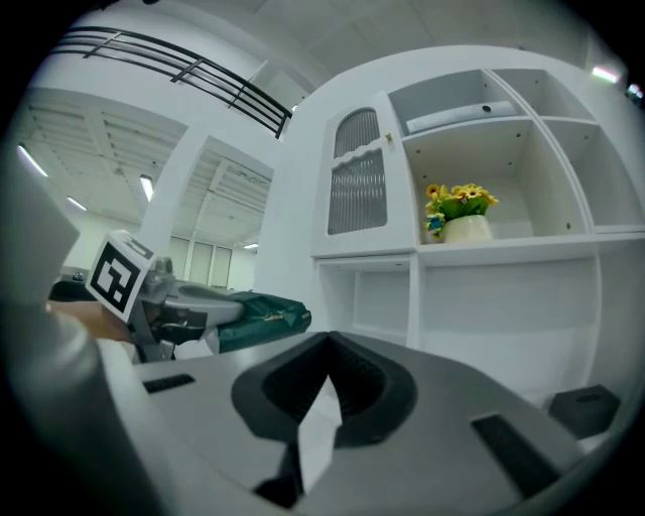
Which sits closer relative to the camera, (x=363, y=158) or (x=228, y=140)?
(x=363, y=158)

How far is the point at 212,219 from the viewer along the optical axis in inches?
124.30

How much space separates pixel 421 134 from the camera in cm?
30.5

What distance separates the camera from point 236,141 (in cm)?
121.6

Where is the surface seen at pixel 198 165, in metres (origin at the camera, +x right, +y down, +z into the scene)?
(-1.690, -1.206, 1.496)

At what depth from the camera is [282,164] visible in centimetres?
145.0

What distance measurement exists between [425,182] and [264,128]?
2.261 m

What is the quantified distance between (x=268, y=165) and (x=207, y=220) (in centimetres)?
284.8

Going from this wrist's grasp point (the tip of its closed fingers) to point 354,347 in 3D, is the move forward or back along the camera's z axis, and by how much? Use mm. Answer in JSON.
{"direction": "back", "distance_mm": 24}

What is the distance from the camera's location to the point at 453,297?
394 mm

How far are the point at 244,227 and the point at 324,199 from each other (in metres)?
3.915

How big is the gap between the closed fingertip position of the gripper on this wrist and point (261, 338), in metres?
0.123

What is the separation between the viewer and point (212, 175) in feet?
5.678

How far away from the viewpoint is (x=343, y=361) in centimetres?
8.6

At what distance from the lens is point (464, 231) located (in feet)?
0.889

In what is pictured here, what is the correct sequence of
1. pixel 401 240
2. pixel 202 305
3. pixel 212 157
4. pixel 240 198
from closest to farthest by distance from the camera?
pixel 202 305 < pixel 401 240 < pixel 212 157 < pixel 240 198

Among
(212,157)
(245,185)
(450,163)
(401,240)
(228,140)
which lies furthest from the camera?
(245,185)

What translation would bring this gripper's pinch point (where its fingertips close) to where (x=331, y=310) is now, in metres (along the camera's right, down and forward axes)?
(0.027, 0.129, 0.382)

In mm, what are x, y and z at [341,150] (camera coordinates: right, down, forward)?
(57, -377, 478)

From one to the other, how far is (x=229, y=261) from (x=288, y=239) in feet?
19.912

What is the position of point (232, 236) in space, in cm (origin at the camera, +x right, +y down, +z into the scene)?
(-293.4, -63.2, 436.5)

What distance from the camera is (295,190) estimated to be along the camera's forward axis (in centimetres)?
111.0

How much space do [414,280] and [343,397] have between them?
266 mm

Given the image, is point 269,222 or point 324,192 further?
point 269,222

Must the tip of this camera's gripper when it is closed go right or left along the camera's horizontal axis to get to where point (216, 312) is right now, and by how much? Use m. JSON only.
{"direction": "left", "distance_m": 0.123}

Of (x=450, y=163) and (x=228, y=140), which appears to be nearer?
(x=450, y=163)

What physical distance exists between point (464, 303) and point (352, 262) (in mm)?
388
